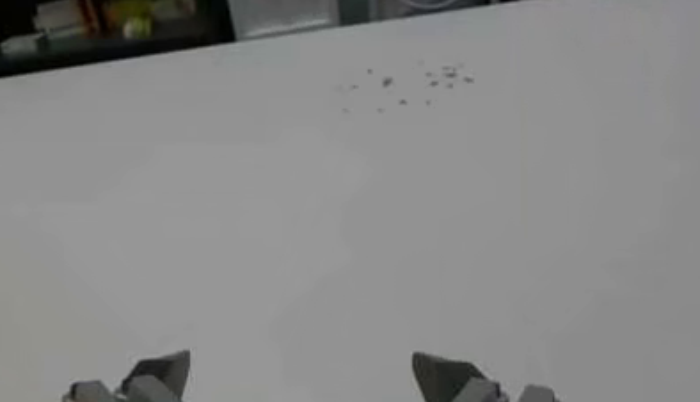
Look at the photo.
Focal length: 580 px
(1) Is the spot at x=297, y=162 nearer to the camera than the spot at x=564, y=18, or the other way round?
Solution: spot at x=297, y=162
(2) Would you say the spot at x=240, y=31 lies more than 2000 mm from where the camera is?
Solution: No
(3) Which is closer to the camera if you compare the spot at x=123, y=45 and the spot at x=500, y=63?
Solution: spot at x=500, y=63
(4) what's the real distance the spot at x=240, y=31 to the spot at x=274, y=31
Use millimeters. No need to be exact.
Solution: 96
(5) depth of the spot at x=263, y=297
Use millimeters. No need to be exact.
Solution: 331
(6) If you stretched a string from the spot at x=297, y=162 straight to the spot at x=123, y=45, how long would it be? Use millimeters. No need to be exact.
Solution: 1484
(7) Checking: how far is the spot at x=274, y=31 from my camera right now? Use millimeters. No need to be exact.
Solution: 1658
